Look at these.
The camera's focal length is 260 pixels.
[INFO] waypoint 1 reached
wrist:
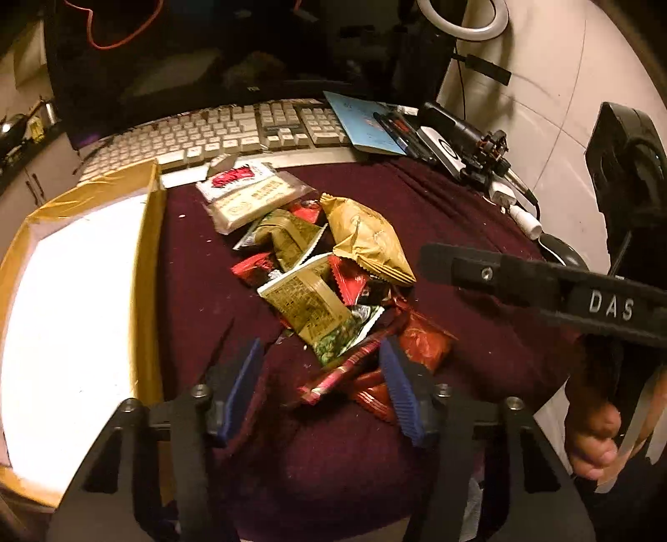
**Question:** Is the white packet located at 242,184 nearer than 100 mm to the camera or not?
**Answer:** No

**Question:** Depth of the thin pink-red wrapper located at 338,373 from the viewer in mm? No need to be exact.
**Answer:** 129 mm

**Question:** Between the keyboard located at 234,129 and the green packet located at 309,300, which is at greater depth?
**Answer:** The keyboard

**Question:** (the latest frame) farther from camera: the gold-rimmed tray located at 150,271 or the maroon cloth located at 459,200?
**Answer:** The maroon cloth

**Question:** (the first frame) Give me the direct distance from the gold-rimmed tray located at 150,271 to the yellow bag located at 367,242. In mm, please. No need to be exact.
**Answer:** 155 mm

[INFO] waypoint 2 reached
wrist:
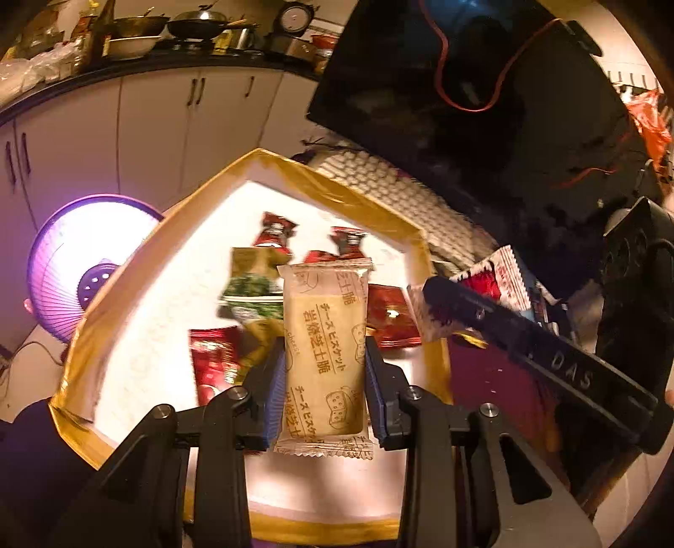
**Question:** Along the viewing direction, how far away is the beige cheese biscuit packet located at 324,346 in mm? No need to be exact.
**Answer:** 107 mm

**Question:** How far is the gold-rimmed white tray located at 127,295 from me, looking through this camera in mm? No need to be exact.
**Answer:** 128 mm

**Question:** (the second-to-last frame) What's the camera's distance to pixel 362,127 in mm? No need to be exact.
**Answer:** 323 mm

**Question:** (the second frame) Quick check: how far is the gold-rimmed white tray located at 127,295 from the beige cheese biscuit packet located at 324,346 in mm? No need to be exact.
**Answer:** 127 mm

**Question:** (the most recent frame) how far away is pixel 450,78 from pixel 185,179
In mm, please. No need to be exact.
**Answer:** 1292 mm

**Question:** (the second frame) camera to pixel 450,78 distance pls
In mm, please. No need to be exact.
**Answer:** 271 mm

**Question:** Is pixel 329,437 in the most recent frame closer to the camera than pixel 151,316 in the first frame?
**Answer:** Yes

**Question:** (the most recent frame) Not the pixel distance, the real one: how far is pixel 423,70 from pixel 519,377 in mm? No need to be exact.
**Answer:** 487 mm

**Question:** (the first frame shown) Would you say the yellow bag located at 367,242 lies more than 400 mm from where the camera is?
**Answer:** No

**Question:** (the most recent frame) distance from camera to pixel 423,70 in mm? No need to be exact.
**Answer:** 282 mm

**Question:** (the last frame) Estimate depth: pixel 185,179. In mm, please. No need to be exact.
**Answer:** 1153 mm

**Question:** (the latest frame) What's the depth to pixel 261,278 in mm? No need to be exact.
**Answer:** 179 mm

